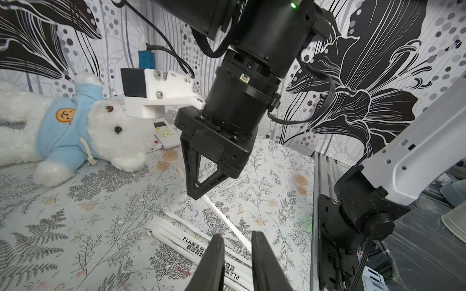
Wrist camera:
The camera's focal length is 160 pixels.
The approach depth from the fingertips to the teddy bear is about two hundred sixteen millimetres.
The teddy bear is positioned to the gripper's left.
